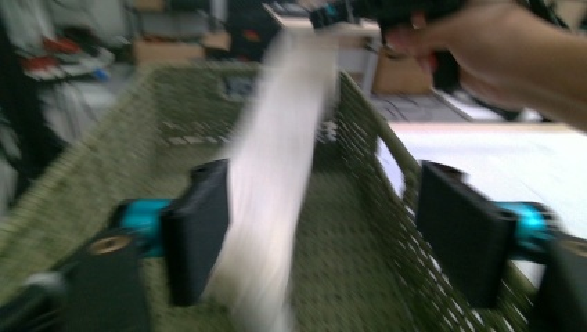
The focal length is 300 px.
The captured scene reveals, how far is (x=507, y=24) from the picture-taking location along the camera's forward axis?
20.9cm

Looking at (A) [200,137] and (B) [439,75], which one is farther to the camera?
(A) [200,137]

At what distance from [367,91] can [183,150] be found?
186.3 cm

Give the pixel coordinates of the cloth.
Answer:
(277,208)

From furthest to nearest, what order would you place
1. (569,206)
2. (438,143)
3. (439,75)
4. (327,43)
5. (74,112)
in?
(74,112)
(438,143)
(569,206)
(327,43)
(439,75)

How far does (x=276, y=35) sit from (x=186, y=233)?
8.796ft

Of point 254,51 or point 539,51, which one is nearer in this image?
point 539,51

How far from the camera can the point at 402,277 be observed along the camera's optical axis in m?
0.271

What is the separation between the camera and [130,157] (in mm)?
299

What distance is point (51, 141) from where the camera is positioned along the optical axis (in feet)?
3.512

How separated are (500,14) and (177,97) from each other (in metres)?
0.362

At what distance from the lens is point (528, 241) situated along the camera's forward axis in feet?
0.220

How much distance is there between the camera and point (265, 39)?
100.39 inches

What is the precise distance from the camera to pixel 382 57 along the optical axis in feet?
7.593

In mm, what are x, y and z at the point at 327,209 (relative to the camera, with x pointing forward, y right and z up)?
(353, 39, -51)

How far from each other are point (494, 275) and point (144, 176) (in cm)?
34.8

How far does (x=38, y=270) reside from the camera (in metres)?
0.174

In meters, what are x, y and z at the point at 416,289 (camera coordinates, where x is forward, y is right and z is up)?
(0.248, 0.101, -0.103)
